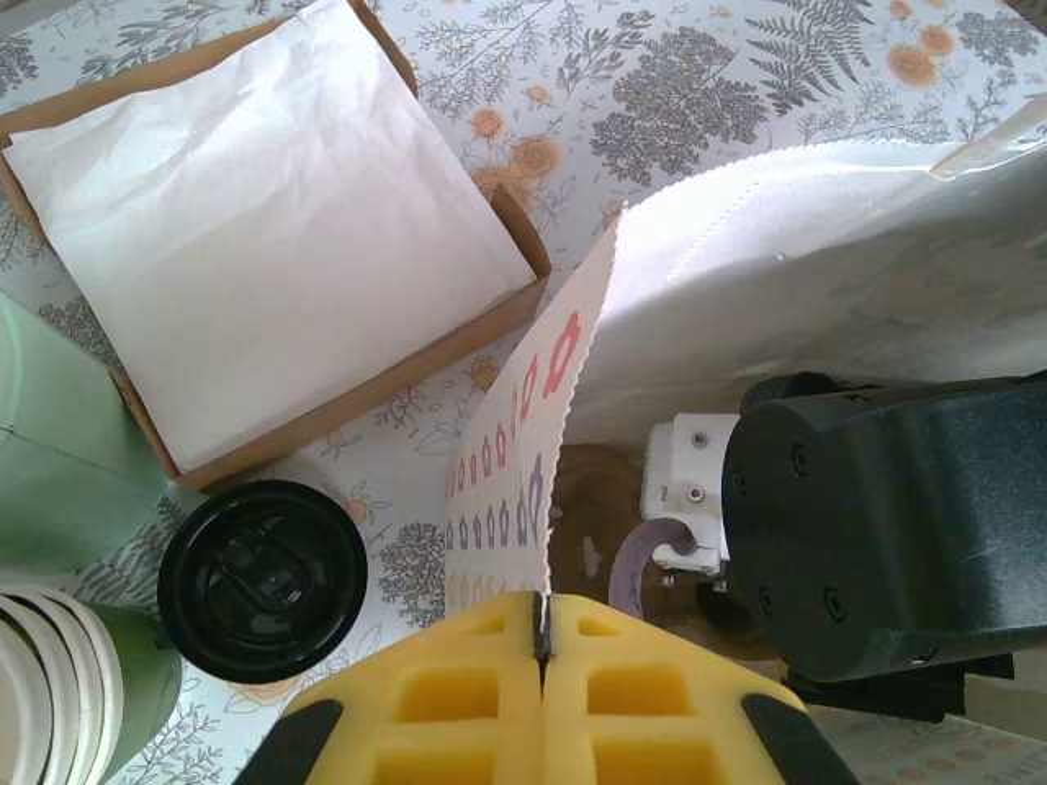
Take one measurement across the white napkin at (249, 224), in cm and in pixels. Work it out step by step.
Real size ~ 19.4 cm
Edge pixels: (95, 311), (429, 123)
Size in the image = sqrt((429 - 95)**2 + (311 - 123)**2) = 383 px
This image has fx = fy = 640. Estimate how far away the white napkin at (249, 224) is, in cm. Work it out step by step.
Distance = focal length * real size / size in the image = 640 * 19.4 / 383 = 32.4 cm
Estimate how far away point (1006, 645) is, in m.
0.099
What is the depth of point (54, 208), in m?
0.309
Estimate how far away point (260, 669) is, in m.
0.280
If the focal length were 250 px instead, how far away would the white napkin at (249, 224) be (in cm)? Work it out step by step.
Distance = focal length * real size / size in the image = 250 * 19.4 / 383 = 12.7 cm
